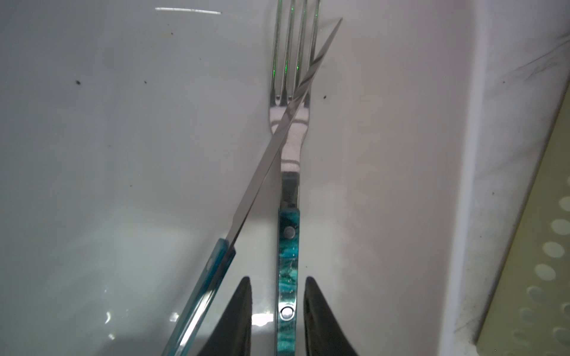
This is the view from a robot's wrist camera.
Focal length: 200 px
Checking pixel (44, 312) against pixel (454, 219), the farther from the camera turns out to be pixel (454, 219).
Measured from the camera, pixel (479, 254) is 14.8 cm away.
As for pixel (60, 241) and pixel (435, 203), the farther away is pixel (435, 203).
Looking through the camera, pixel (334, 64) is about 11.8 cm away.
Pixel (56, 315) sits 10.9 cm from the camera.
